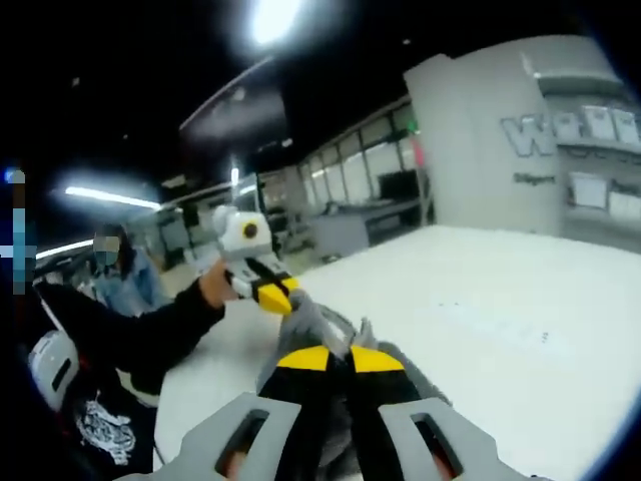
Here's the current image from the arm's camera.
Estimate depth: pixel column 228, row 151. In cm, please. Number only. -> 61.7
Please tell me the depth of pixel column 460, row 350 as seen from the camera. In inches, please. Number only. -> 10.2
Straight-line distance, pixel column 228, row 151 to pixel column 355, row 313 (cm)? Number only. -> 66.0
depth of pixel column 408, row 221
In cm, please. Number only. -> 254.1
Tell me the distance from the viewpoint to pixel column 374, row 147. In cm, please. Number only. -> 390.7
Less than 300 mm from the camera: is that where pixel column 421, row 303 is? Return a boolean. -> False
